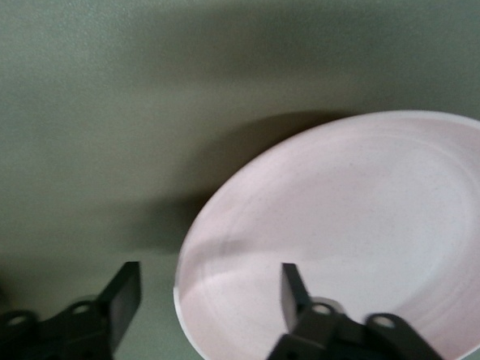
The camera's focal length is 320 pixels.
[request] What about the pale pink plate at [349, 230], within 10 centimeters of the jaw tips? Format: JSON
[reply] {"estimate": true}
